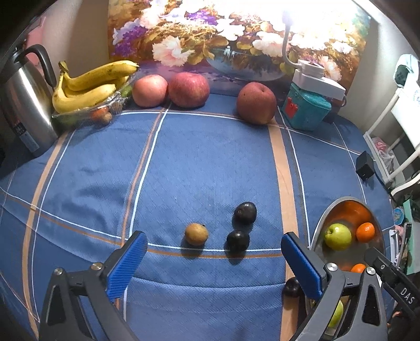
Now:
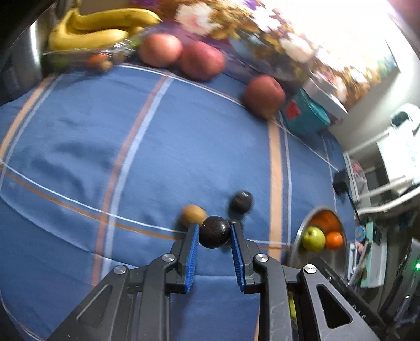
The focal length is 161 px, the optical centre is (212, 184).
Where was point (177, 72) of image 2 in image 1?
[170, 106]
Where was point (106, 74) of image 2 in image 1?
[109, 125]
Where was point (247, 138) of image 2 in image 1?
[246, 149]
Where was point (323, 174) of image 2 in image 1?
[343, 163]
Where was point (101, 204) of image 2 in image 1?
[121, 232]
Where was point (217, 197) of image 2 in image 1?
[221, 212]
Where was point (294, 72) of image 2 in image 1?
[280, 68]
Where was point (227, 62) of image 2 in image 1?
[213, 82]
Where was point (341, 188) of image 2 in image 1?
[365, 172]
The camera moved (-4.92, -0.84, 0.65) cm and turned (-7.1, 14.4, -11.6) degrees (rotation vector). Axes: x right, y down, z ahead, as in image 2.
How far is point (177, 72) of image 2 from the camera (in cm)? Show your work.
Same point in image 1: (170, 106)
Lens distortion: too large to triangulate
Depth ~ 22.7 cm
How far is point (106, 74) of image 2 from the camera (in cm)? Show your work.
Same point in image 1: (109, 125)
Lens distortion: too large to triangulate
Depth ~ 16.9 cm
